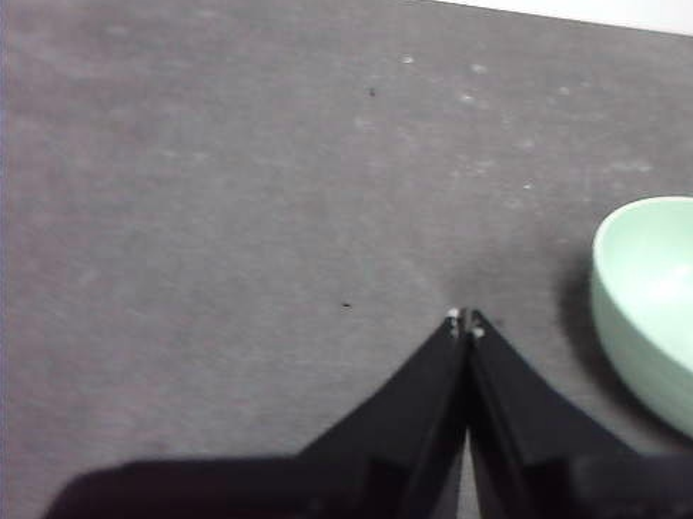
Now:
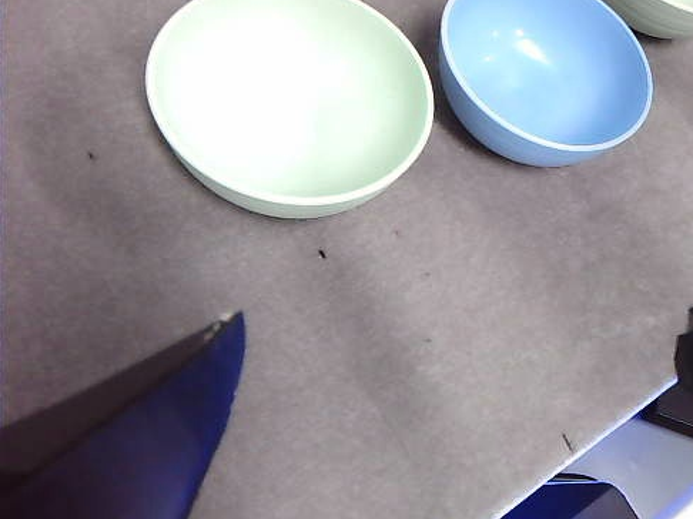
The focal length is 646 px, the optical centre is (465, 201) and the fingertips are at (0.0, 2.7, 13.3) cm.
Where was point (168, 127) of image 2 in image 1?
[620, 296]
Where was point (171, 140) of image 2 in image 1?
[624, 307]
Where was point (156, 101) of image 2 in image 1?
[607, 273]
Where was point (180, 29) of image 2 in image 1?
[627, 223]
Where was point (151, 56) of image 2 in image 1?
[599, 236]
